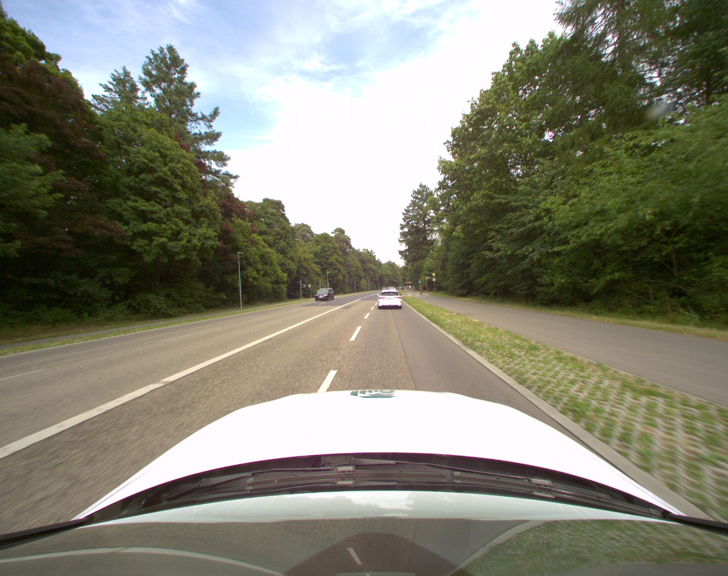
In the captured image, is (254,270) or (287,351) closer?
(287,351)

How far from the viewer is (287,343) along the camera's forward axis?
7.74 meters

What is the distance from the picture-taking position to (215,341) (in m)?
8.08

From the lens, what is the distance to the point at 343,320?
13106 millimetres

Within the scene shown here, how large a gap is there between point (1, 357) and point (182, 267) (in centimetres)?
1435

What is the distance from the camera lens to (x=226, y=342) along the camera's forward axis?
8171 mm

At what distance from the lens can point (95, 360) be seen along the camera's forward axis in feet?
20.2

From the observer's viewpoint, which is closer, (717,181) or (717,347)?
(717,347)

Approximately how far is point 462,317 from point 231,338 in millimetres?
9540

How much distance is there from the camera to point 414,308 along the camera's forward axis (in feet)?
66.5

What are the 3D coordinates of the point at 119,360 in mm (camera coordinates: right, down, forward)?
(-5664, 1652, 6174)

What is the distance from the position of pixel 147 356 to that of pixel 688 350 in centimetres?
1182

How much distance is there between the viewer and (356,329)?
998 cm

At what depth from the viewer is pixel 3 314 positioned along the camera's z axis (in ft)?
40.8

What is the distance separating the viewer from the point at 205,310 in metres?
24.3

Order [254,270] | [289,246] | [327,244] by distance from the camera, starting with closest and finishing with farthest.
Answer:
[254,270] < [289,246] < [327,244]

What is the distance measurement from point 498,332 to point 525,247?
884 cm

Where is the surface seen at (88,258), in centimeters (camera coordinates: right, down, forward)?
(-1517, -151, 1475)

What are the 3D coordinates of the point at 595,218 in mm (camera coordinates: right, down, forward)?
(9382, -2746, 11270)

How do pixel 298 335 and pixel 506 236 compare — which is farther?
pixel 506 236

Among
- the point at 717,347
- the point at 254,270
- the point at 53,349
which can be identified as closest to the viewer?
the point at 717,347

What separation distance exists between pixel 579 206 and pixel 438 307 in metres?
9.61

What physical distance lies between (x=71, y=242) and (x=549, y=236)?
24.2 m
